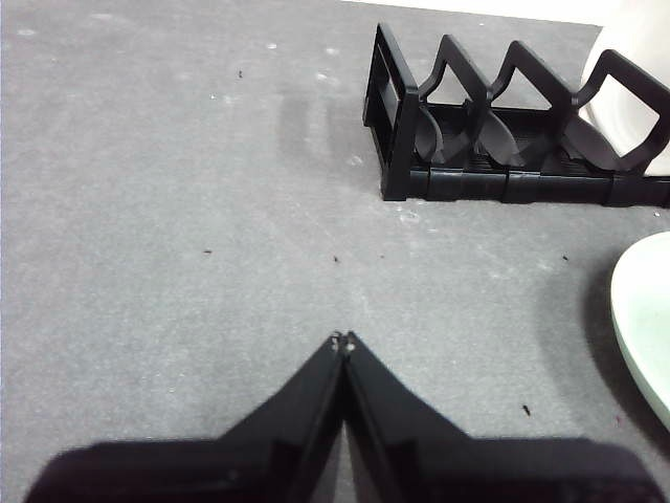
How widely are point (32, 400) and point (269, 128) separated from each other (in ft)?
0.805

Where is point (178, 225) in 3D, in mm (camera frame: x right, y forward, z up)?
(-95, 275, 15)

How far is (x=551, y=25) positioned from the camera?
657 millimetres

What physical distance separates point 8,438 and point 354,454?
15.0 cm

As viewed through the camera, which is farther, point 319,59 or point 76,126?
point 319,59

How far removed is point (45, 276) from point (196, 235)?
0.076 metres

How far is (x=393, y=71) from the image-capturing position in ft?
1.023

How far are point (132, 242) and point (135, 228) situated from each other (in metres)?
0.011

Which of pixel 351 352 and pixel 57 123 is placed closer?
pixel 351 352

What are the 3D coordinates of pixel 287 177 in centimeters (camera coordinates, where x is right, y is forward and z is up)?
(-3.8, 32.4, 5.1)

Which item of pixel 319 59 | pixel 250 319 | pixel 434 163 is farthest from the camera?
pixel 319 59

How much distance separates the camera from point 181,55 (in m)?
0.446

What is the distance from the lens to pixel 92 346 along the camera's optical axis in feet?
0.694

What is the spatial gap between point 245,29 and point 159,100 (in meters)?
0.182

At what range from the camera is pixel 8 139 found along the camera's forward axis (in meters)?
0.317

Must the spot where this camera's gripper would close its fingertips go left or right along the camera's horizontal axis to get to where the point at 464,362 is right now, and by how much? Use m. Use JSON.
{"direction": "right", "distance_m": 0.058}

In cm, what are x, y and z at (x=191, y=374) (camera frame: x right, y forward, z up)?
(-6.6, 20.7, -5.3)

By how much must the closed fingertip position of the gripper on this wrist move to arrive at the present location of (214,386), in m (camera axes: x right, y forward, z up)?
(-0.055, 0.072, -0.031)

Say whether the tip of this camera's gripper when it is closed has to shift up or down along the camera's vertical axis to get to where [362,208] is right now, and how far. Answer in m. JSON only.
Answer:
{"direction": "up", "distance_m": 0.056}

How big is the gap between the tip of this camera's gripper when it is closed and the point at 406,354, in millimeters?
103

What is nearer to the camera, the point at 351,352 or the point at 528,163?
the point at 351,352

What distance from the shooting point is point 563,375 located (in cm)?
22.9

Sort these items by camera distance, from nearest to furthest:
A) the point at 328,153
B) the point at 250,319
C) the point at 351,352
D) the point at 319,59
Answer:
the point at 351,352 < the point at 250,319 < the point at 328,153 < the point at 319,59

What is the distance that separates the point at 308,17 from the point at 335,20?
0.107 feet

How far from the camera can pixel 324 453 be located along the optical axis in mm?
94

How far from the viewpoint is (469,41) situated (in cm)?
57.3

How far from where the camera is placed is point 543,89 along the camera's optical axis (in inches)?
12.90
